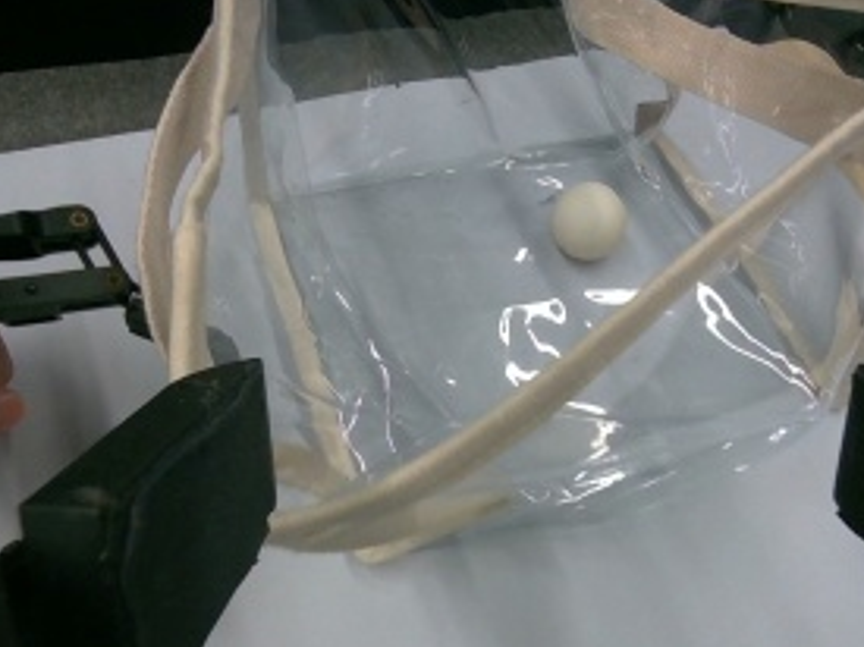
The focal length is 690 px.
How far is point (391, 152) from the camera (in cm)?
39.1
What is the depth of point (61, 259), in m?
0.34
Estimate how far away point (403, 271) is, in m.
0.35
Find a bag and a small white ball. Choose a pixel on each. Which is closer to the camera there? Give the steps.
Bag: pixel (727, 67), depth ~ 26.5 cm
Small white ball: pixel (589, 218), depth ~ 36.1 cm
Comparison: 26.5 < 36.1
Closer: bag
